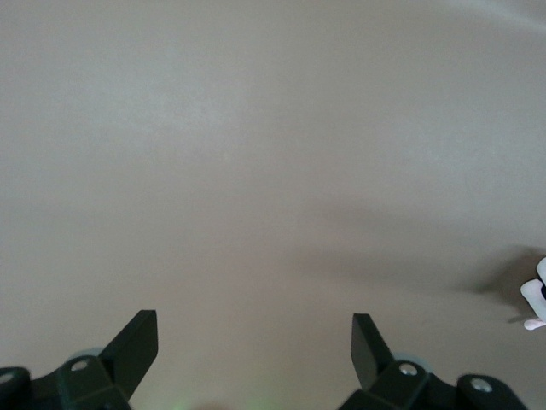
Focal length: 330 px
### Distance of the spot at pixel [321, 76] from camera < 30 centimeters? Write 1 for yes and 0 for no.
0

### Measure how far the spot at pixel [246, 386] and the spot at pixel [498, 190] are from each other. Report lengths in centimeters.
I'd say 59.4 centimeters.

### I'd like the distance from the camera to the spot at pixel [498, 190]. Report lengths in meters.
Roughly 0.579 meters from the viewpoint.

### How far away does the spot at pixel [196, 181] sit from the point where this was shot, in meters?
About 0.583 meters from the camera.

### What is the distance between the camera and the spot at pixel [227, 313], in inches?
I'd say 24.5 inches.

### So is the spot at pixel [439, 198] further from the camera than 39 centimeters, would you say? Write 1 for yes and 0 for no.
1

